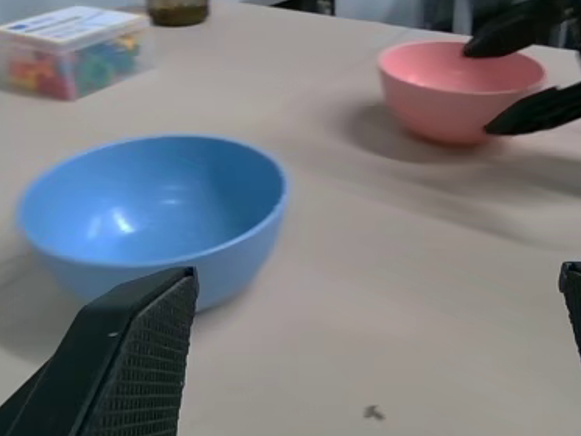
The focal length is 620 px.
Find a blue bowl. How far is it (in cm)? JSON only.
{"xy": [156, 214], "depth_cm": 37.3}
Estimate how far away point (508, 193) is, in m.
0.418
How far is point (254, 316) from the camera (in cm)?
31.6
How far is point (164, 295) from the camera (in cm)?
8.7
